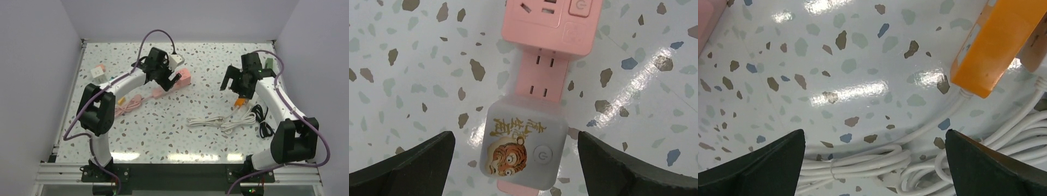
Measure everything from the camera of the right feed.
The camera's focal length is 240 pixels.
required lateral move for the orange power strip at (1011, 22):
Right
distance camera to the orange power strip at (1011, 22):
16.6 centimeters
